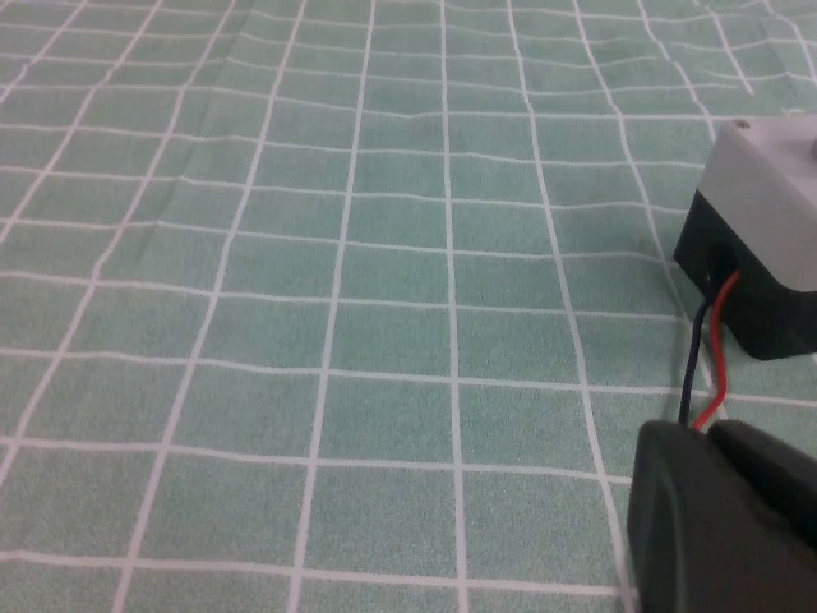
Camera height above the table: 211mm.
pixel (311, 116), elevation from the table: 0mm.
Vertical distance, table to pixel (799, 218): 59mm.
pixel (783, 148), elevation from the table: 65mm.
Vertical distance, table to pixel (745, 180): 54mm.
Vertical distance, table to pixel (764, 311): 19mm.
